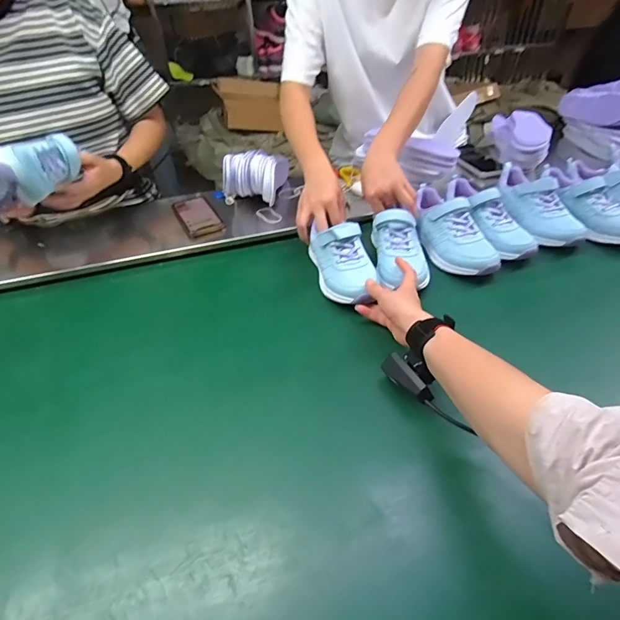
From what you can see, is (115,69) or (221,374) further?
(115,69)

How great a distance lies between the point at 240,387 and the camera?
0.545 meters

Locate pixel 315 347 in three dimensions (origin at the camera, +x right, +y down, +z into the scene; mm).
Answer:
(8, 55, 575)

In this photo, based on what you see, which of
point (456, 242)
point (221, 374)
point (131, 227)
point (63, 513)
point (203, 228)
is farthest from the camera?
point (131, 227)

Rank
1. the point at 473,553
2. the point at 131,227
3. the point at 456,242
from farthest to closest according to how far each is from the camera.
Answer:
the point at 131,227 > the point at 456,242 > the point at 473,553

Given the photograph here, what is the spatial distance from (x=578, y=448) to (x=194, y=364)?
0.475 meters

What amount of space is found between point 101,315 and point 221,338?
0.222 meters

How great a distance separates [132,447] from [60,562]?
125 millimetres

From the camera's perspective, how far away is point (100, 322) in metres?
0.656

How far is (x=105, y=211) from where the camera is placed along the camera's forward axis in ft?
2.943

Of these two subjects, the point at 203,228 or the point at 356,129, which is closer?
the point at 203,228

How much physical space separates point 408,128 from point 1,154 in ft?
2.170

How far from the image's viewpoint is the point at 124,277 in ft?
2.401

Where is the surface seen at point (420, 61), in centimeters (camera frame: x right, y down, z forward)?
(20.4, -46.0, 73.1)

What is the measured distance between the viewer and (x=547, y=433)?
278mm

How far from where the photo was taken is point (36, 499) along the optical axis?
422 mm

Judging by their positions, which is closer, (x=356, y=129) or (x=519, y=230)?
(x=519, y=230)

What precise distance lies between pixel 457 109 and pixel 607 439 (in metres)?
0.977

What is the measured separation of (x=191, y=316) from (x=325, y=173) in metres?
0.356

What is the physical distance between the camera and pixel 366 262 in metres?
0.644

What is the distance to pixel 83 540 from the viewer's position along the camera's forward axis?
392mm

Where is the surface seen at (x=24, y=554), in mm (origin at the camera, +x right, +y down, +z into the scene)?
(-278, 238, 385)

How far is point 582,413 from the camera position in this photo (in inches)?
10.75
